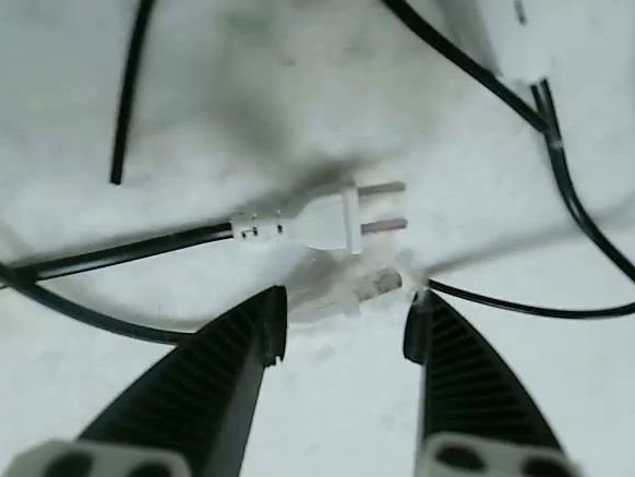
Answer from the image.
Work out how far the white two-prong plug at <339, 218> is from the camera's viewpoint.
15.2 cm
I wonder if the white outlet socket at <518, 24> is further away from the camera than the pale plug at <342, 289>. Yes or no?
no
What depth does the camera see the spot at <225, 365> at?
10.3 cm
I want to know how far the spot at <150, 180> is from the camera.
13.7 cm
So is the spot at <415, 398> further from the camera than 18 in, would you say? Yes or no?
no
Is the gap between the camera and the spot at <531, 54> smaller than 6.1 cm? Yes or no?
no
